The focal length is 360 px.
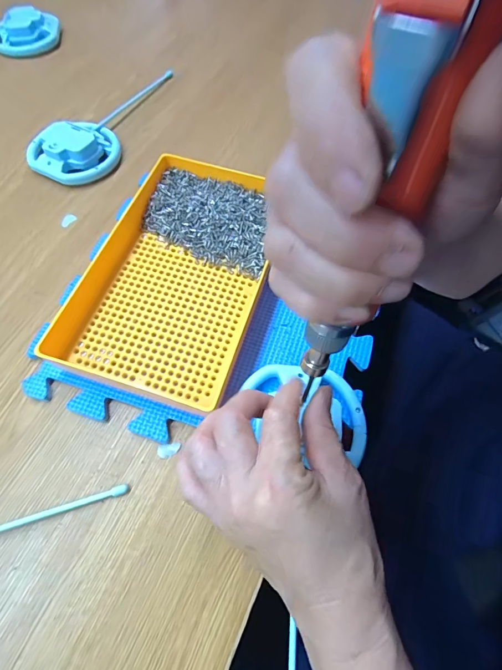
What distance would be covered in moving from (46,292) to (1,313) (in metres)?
0.044

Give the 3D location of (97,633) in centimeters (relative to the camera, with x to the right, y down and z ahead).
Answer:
(-10.1, 19.7, 23.4)

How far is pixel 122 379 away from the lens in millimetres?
292

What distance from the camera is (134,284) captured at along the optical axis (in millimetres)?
336

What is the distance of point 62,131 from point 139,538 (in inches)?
17.34

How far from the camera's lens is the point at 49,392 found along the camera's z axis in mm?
300

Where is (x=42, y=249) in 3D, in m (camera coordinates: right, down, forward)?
(-0.221, -0.091, 0.377)

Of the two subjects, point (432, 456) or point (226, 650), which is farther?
point (432, 456)

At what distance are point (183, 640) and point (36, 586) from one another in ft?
0.353

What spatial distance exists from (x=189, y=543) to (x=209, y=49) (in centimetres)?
135.1

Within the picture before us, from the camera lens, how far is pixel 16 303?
1.133 ft

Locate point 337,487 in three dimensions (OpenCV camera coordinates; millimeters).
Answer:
(44, 77, 180)

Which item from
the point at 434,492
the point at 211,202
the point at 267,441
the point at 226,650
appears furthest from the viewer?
the point at 211,202

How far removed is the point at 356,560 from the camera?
164 millimetres

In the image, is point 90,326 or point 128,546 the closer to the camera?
point 128,546

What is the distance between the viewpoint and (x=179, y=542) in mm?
259

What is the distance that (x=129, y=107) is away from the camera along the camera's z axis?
0.481 metres

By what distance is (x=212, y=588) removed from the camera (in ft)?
0.806

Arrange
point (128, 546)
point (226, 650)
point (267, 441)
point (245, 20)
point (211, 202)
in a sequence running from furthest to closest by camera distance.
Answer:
1. point (245, 20)
2. point (211, 202)
3. point (128, 546)
4. point (226, 650)
5. point (267, 441)

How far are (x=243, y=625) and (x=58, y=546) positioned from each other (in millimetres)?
141

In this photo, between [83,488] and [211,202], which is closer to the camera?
[83,488]

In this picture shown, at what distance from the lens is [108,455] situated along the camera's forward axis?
0.930ft

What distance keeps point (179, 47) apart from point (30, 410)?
4.067 ft
